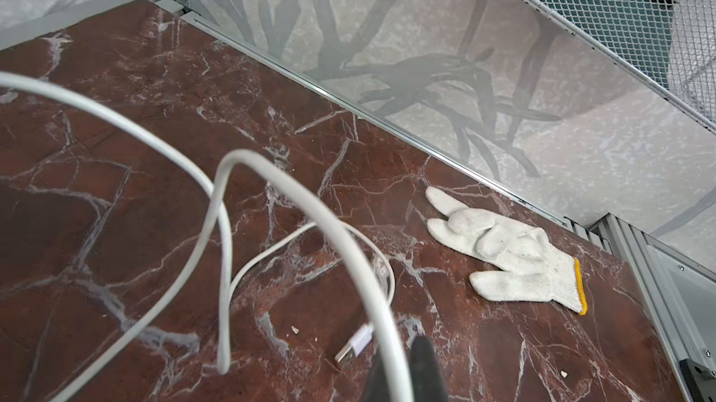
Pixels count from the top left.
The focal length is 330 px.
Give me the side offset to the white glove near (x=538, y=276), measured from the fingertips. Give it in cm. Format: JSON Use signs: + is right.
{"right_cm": 14.7}
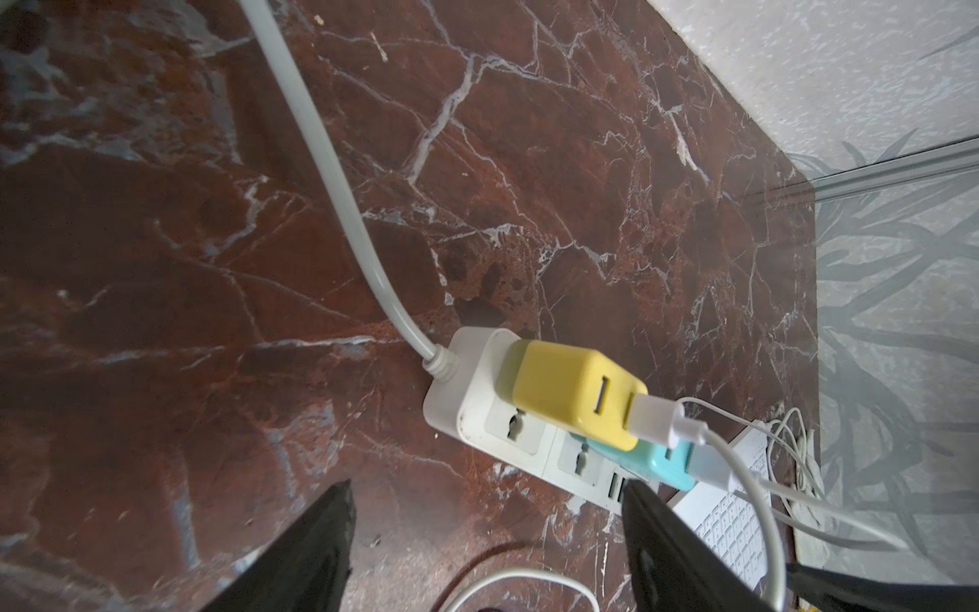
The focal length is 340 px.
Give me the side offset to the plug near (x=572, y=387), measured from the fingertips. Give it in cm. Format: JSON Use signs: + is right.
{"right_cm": 3.0}
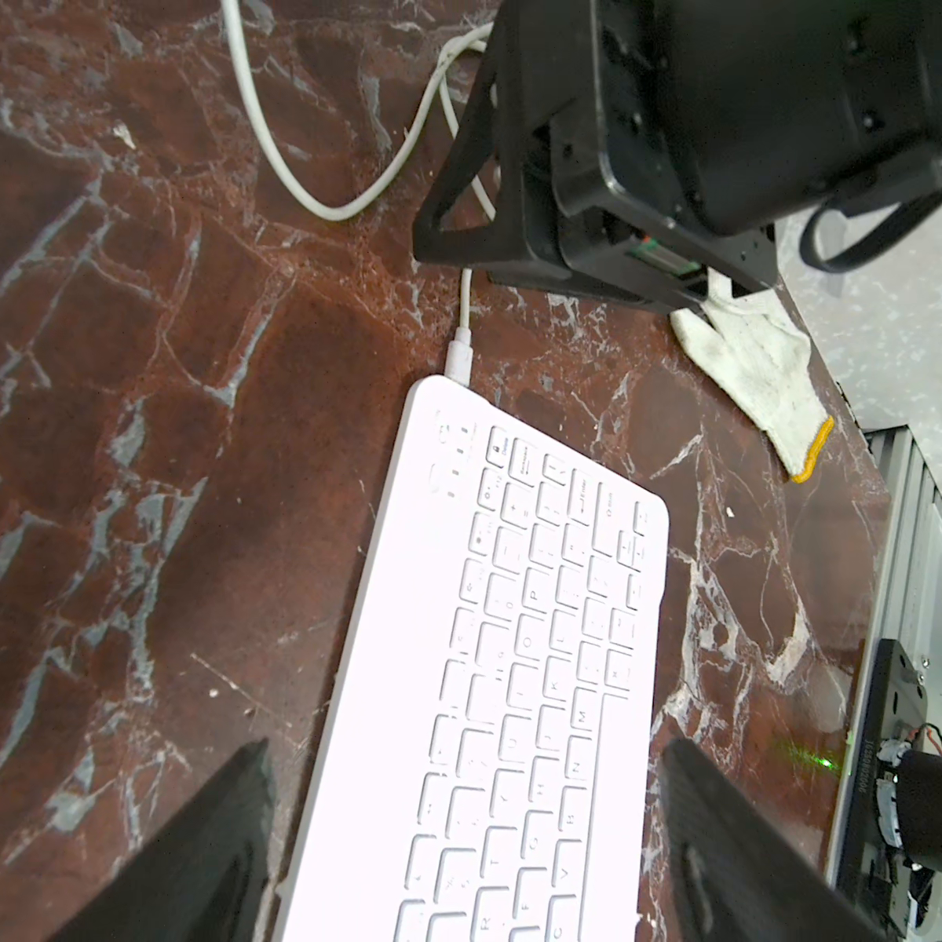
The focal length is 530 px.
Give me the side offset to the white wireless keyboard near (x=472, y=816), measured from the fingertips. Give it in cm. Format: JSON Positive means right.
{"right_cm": 0.2}
